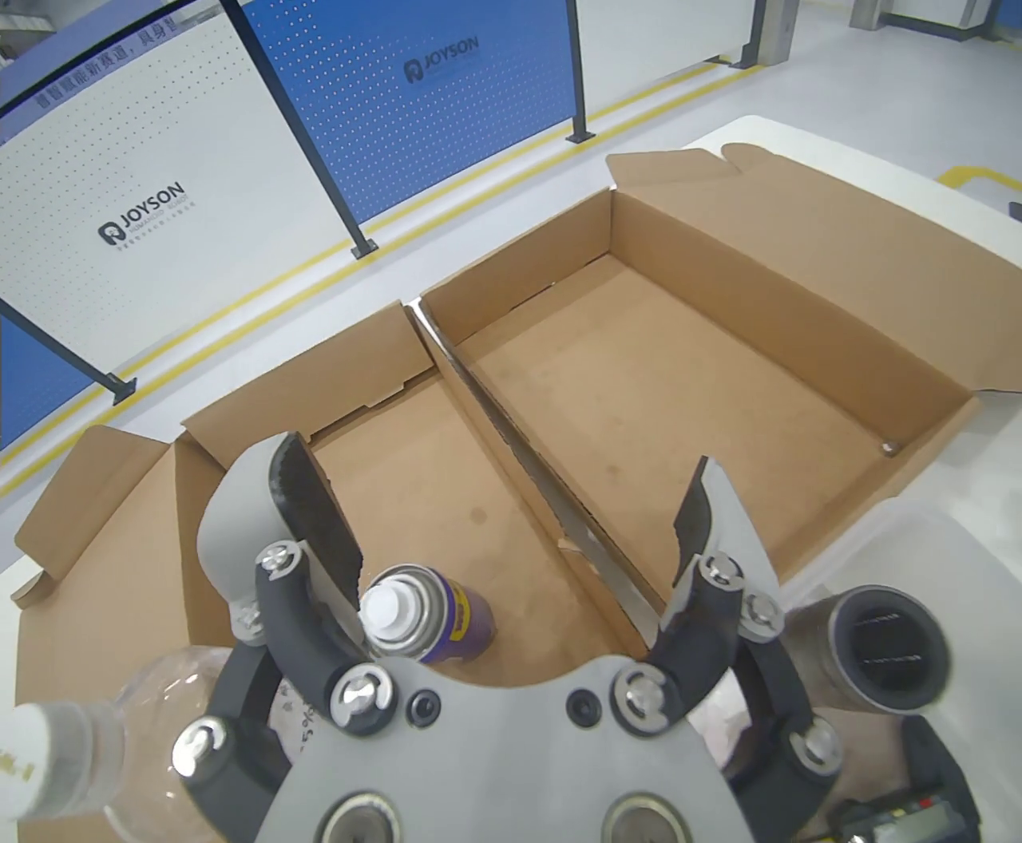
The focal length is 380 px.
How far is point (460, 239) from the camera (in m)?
1.957
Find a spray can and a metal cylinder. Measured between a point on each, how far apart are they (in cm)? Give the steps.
Spray can: pixel (413, 613), depth ~ 16.1 cm
Metal cylinder: pixel (867, 648), depth ~ 15.9 cm
Offset across the image ~ 20.4 cm
Depth offset = 16.1 - 15.9 = 0.2 cm
Straight-line distance = sqrt(offset across the image**2 + depth offset**2) = sqrt(20.4**2 + 0.2**2) = 20.4 cm
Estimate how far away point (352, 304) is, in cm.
188.2
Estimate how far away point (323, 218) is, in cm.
191.1
